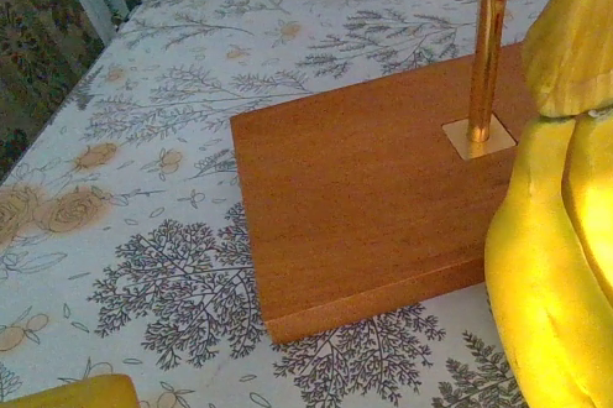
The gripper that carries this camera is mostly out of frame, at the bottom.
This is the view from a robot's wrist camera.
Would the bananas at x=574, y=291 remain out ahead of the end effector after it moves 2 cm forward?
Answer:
Yes.
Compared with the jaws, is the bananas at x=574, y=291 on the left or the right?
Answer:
Right.
